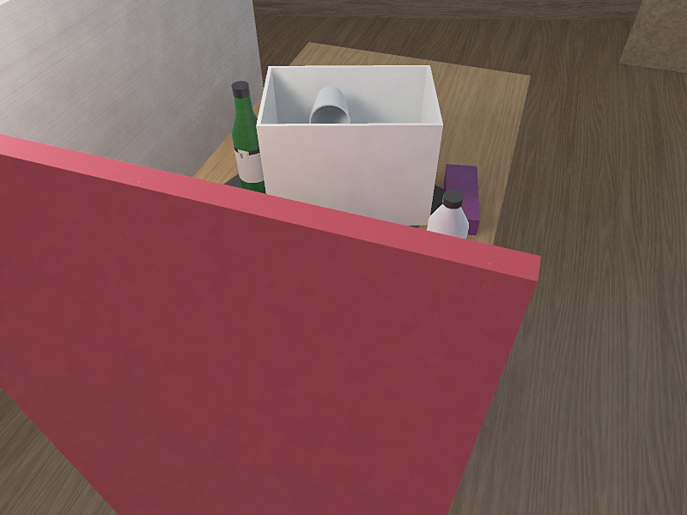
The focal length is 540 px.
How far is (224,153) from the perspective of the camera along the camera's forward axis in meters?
1.192

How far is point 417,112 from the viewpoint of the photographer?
106.5 cm

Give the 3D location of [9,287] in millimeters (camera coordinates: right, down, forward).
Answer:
(-330, 30, 533)

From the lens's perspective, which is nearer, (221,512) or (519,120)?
(221,512)

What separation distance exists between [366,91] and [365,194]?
0.706 feet

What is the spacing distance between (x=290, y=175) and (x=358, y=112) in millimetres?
228

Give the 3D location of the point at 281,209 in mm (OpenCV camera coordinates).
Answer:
(-39, -30, 336)

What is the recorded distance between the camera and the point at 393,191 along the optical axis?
0.963 metres

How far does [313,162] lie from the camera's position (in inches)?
36.11

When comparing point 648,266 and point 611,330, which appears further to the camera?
point 648,266

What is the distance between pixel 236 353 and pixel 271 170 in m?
0.517

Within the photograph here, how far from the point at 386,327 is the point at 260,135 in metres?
0.589

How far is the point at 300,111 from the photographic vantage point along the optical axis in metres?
1.064

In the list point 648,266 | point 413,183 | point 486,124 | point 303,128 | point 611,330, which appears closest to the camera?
point 303,128

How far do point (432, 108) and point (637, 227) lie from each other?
1.816m

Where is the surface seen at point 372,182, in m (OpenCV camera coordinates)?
(0.051, -0.132, 0.948)

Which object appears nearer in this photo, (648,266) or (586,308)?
(586,308)

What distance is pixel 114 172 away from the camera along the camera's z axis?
0.362 metres

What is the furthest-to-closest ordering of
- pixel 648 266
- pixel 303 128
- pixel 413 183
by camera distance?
pixel 648 266 → pixel 413 183 → pixel 303 128

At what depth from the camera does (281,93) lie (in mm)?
1036

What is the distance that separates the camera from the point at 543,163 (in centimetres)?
267.3

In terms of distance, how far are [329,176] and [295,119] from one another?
0.678 feet

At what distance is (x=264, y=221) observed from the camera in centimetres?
33.4
